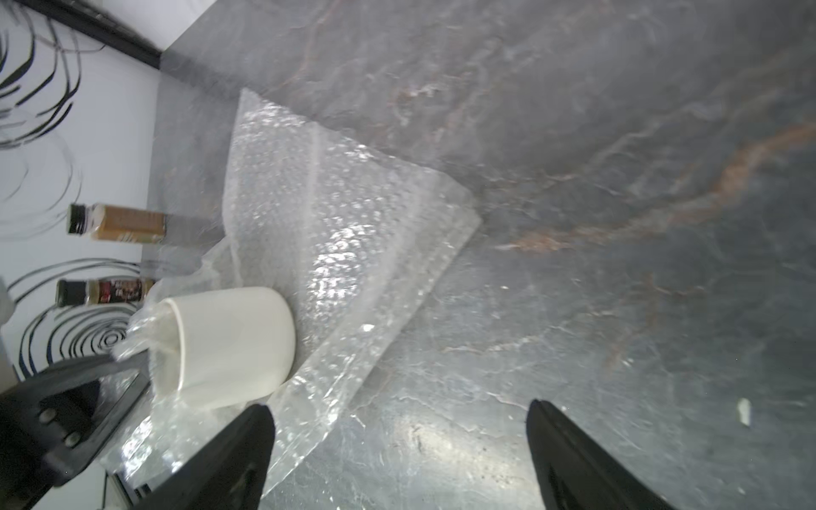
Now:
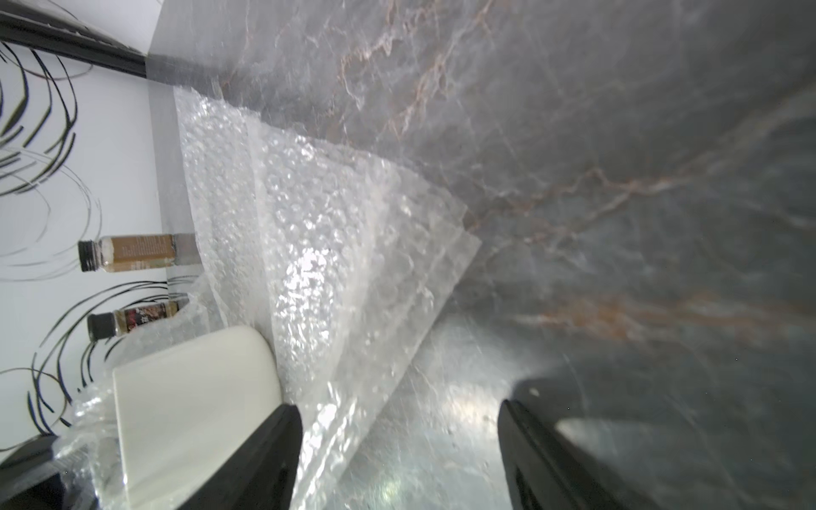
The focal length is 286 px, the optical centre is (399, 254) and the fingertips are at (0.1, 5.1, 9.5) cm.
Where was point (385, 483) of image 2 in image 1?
[393, 381]
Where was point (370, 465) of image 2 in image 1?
[381, 372]
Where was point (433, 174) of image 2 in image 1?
[453, 168]
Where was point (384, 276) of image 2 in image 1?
[412, 239]
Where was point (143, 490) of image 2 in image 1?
[192, 393]
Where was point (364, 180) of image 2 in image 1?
[406, 180]
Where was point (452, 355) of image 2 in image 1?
[456, 276]
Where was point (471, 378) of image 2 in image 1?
[466, 288]
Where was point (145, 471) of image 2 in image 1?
[196, 377]
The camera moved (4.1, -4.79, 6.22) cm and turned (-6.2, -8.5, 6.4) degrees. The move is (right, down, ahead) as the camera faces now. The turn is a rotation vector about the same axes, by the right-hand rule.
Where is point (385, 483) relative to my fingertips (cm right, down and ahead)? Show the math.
Match in image 1: (393, 381)
Lens distortion: small
Without the rotation = (393, 381) rotated by (6.2, 8.5, -6.4) degrees = (447, 344)
Parallax in y = 344 - 483 = -139 px
Pixels from centre = 344 - 254 = 90 px
Depth = (focal length · move down - pixels from centre · move ahead) / parallax = (286 · (-4.79) - 90 · 6.22) / (-139) = (-1369.94 - 559.8) / (-139) = -1929.74 / (-139) = 13.9 cm
Right of the camera ≈ -0.7 cm
Down from the camera ≈ 10.4 cm
Offset = (right, down, depth) - fingertips = (-0.7, 10.4, 13.9) - (0.1, 5.1, 9.5) = (-0.8, 5.3, 4.4) cm
If I closed now, would that point be between the fingertips? no
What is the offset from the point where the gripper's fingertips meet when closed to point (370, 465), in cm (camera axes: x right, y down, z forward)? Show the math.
Match in image 1: (381, 372)
Lens distortion: small
Without the rotation = (381, 372) rotated by (6.2, 8.5, -6.4) degrees = (435, 337)
Parallax in y = 337 - 465 = -128 px
Pixels from centre = 337 - 254 = 83 px
Depth = (focal length · move down - pixels from centre · move ahead) / parallax = (286 · (-4.79) - 83 · 6.22) / (-128) = (-1369.94 - 516.26) / (-128) = -1886.2 / (-128) = 14.7 cm
Right of the camera ≈ -1.5 cm
Down from the camera ≈ 10.1 cm
Offset = (right, down, depth) - fingertips = (-1.5, 10.1, 14.7) - (0.1, 5.1, 9.5) = (-1.6, 5.0, 5.2) cm
If I closed now, would that point be between the fingertips? no
